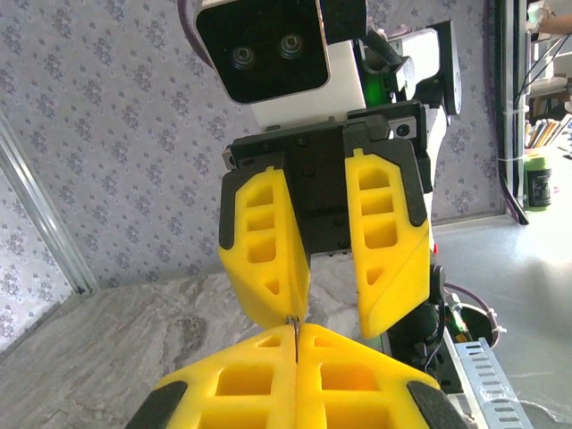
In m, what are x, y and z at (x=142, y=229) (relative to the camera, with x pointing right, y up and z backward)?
(-0.357, -0.034, -0.843)

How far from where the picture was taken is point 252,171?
0.485 feet

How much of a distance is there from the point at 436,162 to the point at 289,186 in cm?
62.3

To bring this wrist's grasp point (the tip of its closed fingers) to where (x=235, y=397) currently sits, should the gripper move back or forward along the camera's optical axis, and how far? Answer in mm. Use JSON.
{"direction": "back", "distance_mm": 33}

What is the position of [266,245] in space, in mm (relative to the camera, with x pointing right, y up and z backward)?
(-8, -11, -126)

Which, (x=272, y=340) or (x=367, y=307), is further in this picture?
(x=367, y=307)

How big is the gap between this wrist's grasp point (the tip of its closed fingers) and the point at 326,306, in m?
0.506

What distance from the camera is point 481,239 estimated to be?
2.122 feet

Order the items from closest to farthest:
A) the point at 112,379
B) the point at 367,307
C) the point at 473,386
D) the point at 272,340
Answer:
the point at 272,340, the point at 367,307, the point at 473,386, the point at 112,379

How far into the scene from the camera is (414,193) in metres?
0.121

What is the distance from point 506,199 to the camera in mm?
675

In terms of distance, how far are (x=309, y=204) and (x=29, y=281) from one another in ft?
2.868

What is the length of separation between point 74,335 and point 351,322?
1.778 ft

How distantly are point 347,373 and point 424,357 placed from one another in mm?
409

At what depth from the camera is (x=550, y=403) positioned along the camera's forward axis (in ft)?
1.169

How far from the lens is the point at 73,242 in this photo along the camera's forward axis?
0.880 m

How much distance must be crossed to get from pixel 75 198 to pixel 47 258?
16.5 centimetres

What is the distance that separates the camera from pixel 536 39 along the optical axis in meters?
0.577

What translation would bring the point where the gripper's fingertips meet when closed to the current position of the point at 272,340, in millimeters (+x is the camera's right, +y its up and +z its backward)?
(-6, 6, 11)

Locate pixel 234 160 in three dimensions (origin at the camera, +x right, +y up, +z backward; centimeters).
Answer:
(-2.6, 2.5, -16.1)

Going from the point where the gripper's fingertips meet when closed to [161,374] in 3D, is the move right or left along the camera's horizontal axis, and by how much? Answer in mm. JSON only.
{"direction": "left", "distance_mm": 198}

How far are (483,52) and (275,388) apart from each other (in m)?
0.718

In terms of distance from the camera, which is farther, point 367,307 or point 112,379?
point 112,379

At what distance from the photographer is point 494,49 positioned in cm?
59.7

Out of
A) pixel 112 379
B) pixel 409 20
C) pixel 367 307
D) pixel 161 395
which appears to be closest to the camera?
pixel 161 395

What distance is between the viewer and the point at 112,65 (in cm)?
69.3

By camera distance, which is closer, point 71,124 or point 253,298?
point 253,298
